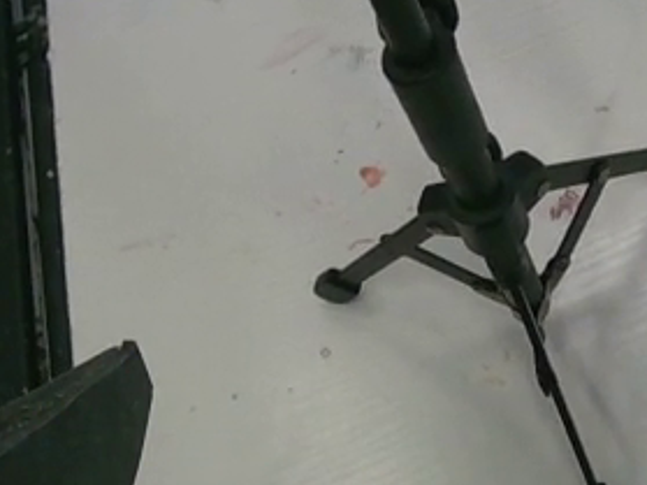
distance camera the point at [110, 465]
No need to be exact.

0.14 metres.

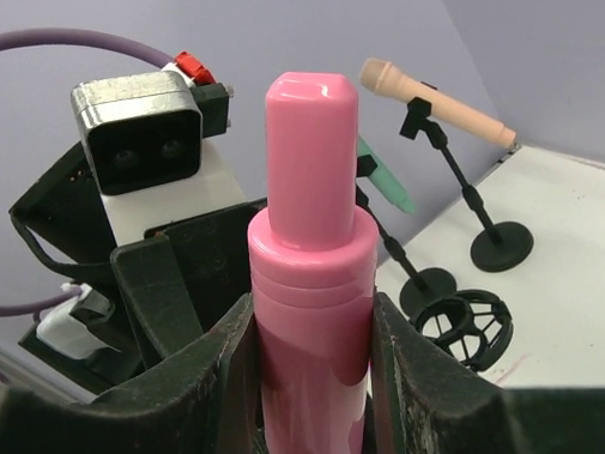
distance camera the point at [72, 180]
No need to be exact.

0.24 metres.

